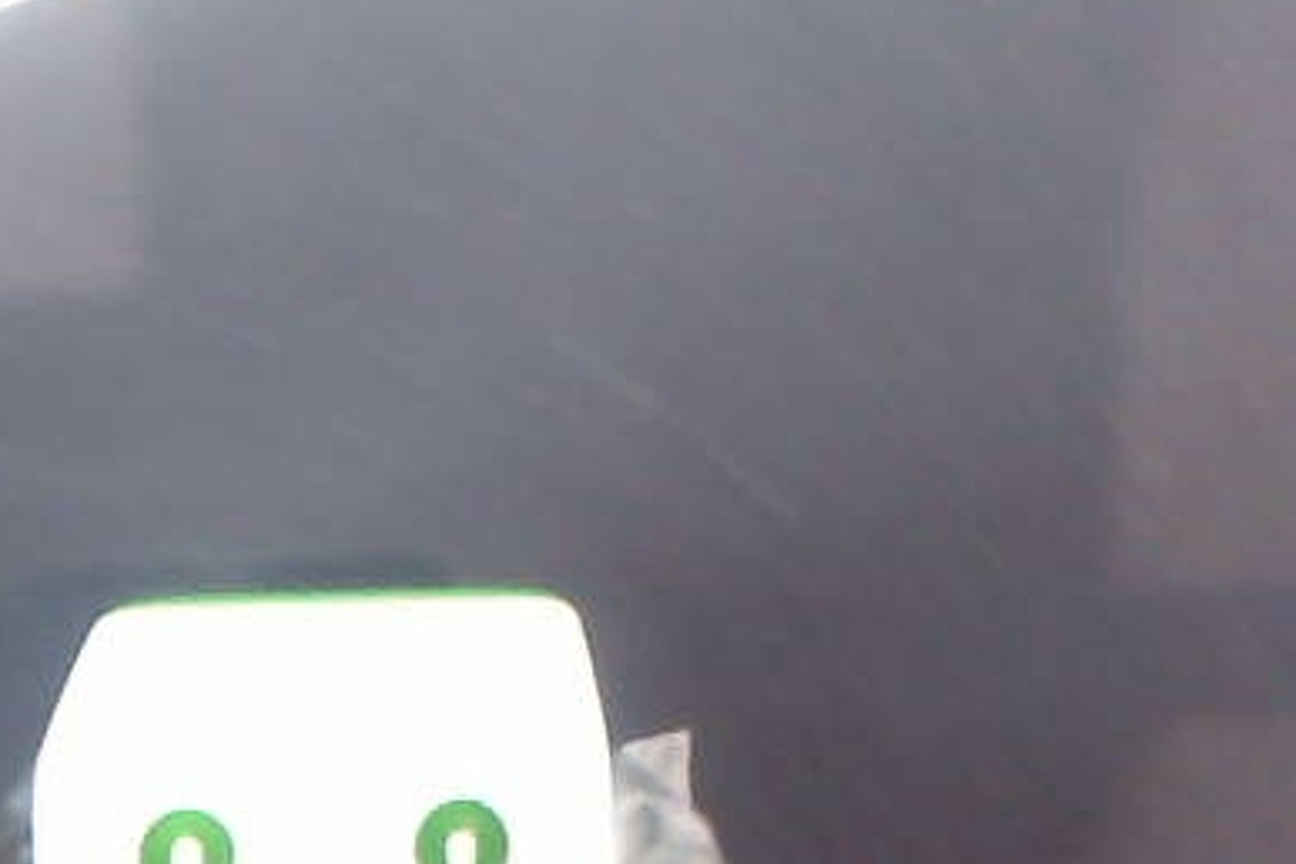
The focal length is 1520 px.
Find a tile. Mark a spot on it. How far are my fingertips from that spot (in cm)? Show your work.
Where the fingertips would meet: pixel (345, 834), depth ≈ 9.5 cm
Tile: pixel (329, 812), depth ≈ 8.7 cm
Ahead = object depth - fingertip depth = 8.7 - 9.5 = -0.8 cm
Right of the fingertips ≈ 0.0 cm
Down from the fingertips ≈ -0.4 cm
Total distance = sqrt(ahead^2 + right^2 + down^2) = sqrt((-0.8)^2 + 0.0^2 + (-0.4)^2) = 0.9 cm
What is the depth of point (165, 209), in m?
0.115
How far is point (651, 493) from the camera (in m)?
0.121
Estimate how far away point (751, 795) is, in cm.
12.4
